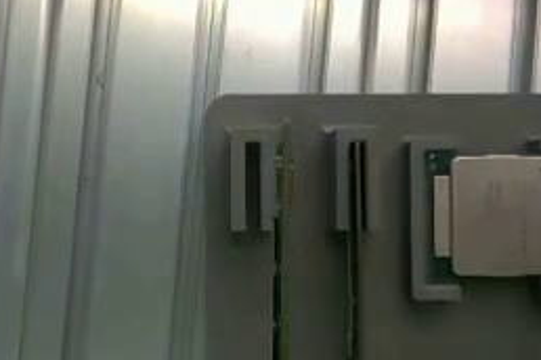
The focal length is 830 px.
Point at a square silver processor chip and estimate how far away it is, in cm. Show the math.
Position in the image: (504, 195)
Opposite edges: (504, 155), (504, 277)
Size in pixels = 277 − 155 = 122 px
Physical size ≈ 4.3 cm
Distance from the camera = focal length × physical size ÷ size in pixels = 830 × 4.3 ÷ 122 = 29.3 cm
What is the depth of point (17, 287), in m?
0.305
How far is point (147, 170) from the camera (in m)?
0.307
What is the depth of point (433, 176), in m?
0.295
